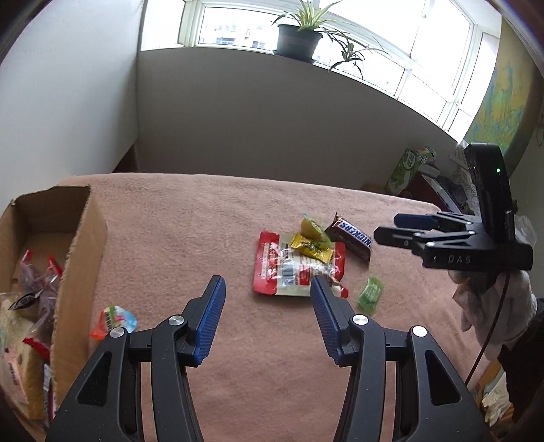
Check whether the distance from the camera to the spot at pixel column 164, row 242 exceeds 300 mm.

No

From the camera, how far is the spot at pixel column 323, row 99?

59.1 cm

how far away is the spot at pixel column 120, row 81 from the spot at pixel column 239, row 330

63.6 cm

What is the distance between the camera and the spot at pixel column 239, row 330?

16.0 cm

